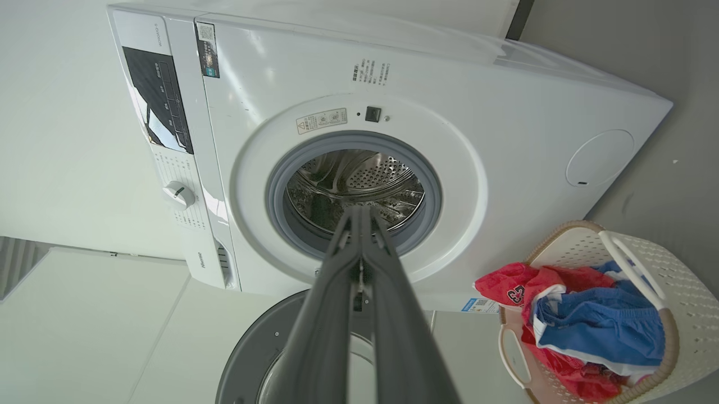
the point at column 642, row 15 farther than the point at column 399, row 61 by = 11.9 cm
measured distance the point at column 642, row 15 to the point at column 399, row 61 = 51.8 cm
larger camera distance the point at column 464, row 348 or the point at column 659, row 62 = the point at column 464, row 348
